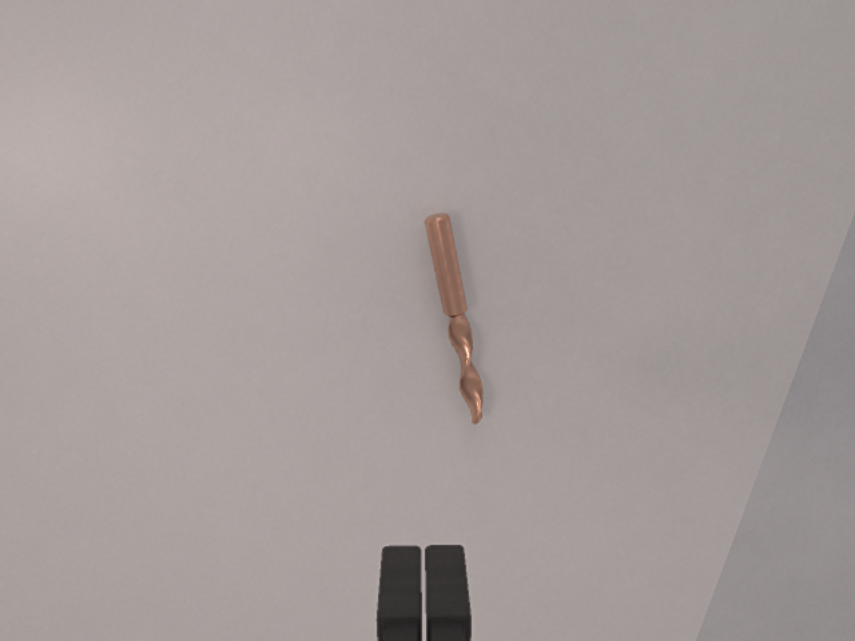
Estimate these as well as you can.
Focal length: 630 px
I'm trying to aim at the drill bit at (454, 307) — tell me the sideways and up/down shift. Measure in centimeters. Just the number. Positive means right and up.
1.4, 2.8
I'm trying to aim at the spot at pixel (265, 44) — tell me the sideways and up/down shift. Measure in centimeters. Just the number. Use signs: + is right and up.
-5.4, 12.5
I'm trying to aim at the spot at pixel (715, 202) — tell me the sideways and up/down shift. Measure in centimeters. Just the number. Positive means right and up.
11.8, 6.8
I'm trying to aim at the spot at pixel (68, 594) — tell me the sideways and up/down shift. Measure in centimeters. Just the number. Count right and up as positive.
-16.6, -11.4
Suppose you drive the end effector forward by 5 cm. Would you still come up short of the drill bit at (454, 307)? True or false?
true
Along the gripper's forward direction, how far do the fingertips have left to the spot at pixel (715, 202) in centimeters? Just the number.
13.0
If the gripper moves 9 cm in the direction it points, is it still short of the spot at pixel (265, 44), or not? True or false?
true
